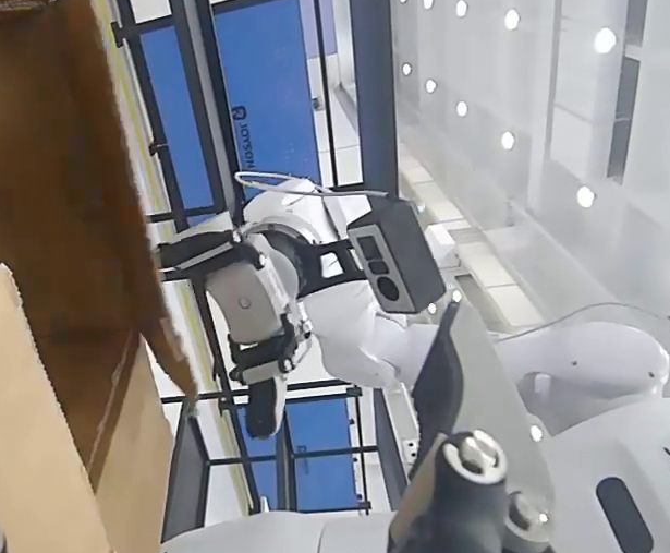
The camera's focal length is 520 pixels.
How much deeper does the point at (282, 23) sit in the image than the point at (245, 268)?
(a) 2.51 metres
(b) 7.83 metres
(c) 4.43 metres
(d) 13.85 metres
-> (a)
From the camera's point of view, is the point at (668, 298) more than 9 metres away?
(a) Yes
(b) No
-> (b)
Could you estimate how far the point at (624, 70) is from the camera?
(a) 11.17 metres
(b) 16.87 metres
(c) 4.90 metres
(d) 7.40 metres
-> (c)
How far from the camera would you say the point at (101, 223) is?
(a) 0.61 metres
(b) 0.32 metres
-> (b)
